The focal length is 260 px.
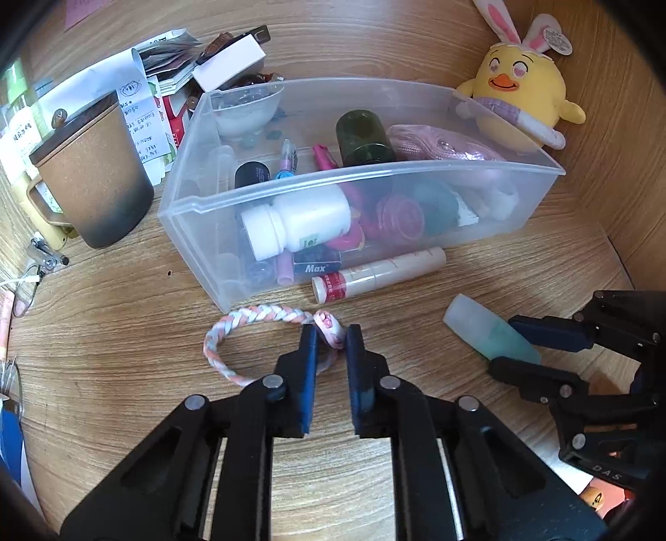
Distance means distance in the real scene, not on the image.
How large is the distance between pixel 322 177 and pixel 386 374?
0.238ft

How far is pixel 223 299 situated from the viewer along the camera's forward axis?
12.4 centimetres

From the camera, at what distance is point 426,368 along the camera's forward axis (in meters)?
0.120

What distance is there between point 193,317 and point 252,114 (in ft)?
0.568

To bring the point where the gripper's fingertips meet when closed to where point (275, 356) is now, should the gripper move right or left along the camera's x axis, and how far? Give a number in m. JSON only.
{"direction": "left", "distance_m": 0.029}

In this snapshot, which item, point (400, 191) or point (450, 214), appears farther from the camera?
point (450, 214)

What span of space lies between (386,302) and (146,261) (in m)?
0.168

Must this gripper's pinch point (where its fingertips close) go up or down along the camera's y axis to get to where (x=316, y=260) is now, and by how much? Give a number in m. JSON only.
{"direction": "up", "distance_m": 0.039}

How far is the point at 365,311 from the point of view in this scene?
138 millimetres

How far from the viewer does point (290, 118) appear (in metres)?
0.200

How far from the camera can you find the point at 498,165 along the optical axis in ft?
0.341

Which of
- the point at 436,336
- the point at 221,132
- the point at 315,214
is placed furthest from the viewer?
the point at 221,132

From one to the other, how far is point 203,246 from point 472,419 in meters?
0.110

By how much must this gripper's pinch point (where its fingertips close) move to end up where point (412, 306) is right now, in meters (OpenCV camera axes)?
(0.046, -0.014, 0.010)

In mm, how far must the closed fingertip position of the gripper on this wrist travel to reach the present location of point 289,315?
25

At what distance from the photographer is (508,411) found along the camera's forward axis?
102 mm

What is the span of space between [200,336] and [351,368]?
8.6cm

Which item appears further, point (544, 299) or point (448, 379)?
point (544, 299)

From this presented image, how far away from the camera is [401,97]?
0.670ft

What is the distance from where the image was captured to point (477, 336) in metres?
0.120

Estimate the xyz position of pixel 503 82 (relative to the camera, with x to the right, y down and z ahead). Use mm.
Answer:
(221, -244, 209)

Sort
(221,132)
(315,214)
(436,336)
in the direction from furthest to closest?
1. (221,132)
2. (436,336)
3. (315,214)

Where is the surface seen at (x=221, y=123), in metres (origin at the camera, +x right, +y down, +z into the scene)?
(-0.100, -0.131, 0.186)

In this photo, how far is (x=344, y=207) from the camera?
3.96 inches

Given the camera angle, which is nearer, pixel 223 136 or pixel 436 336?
pixel 436 336

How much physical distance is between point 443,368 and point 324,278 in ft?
0.263

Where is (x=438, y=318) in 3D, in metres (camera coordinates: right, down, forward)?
(0.061, 0.028, 0.136)
